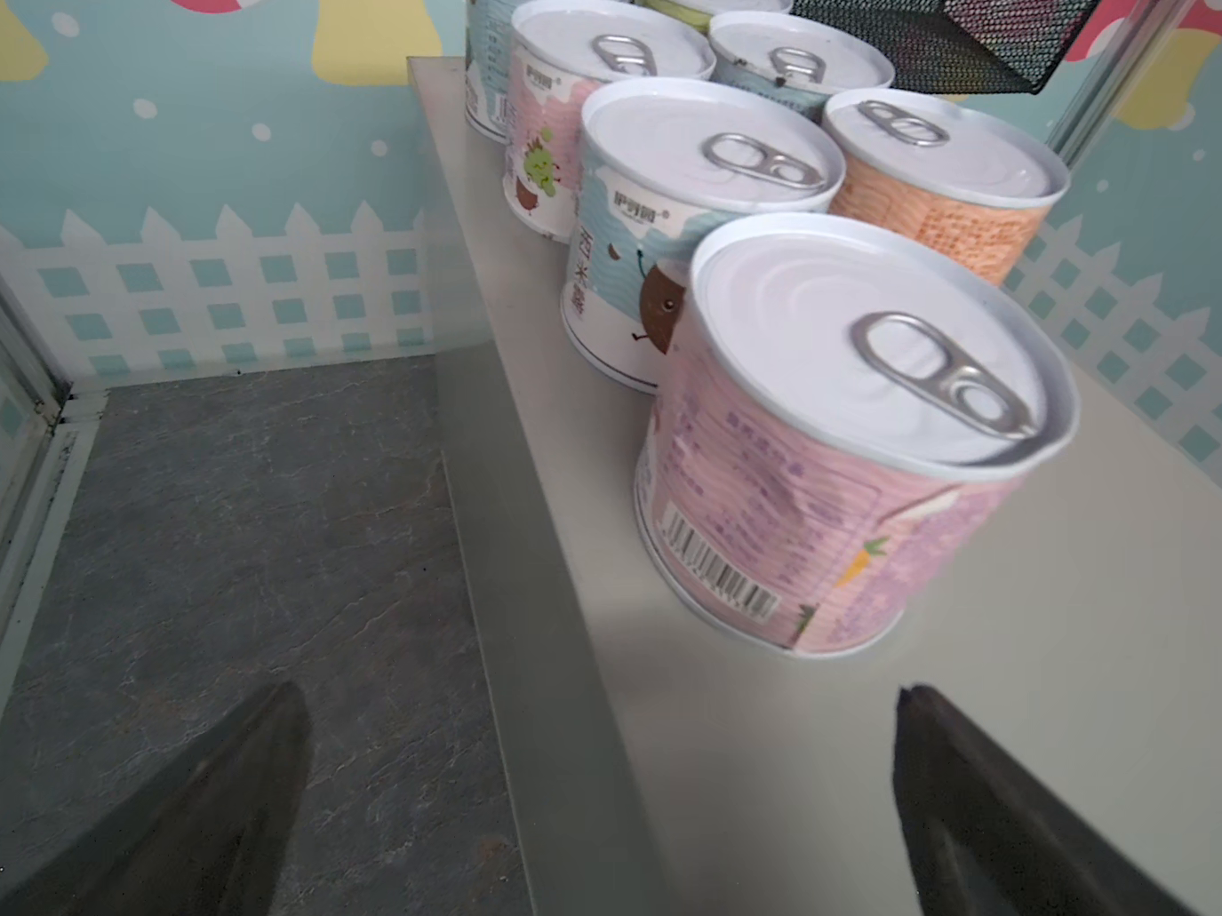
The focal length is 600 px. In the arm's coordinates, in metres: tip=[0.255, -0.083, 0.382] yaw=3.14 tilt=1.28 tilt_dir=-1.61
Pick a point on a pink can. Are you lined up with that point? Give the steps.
Pink can: at (866, 397)
Going straight down, the gripper lands at: (573, 780)
Gap right in the image ≈ 0.043 m
Gap up in the image ≈ 0.039 m
Image right, in the arm's axes = (cos(yaw), sin(yaw)) = (cos(3.14), sin(3.14)) = (-1.000, 0.002)
Image up, in the arm's axes = (-sin(yaw), cos(yaw)) = (-0.002, -1.000)
Move = gap right × image right + gap up × image up = 0.043 × (-1.000, 0.002) + 0.039 × (-0.002, -1.000) = (-0.043, -0.039) m
Goal = tip + move = (0.255, -0.083) + (-0.043, -0.039) = (0.212, -0.122) m
Distance to move = √((-0.043)² + (-0.039)²) = 0.058 m
Lined up (within 0.02 m)? 0.058 ≥ 0.02, so no
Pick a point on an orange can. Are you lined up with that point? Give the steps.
Orange can: at (954, 179)
Going straight down, the gripper lands at: (573, 780)
Gap right in the image ≈ 0.103 m
Gap up in the image ≈ 0.130 m
Image right, in the arm's axes = (cos(yaw), sin(yaw)) = (cos(3.14), sin(3.14)) = (-1.000, 0.002)
Image up, in the arm's axes = (-sin(yaw), cos(yaw)) = (-0.002, -1.000)
Move = gap right × image right + gap up × image up = 0.103 × (-1.000, 0.002) + 0.130 × (-0.002, -1.000) = (-0.103, -0.130) m
Goal = tip + move = (0.255, -0.083) + (-0.103, -0.130) = (0.152, -0.213) m
Distance to move = √((-0.103)² + (-0.130)²) = 0.166 m
Lined up (within 0.02 m)? 0.166 ≥ 0.02, so no
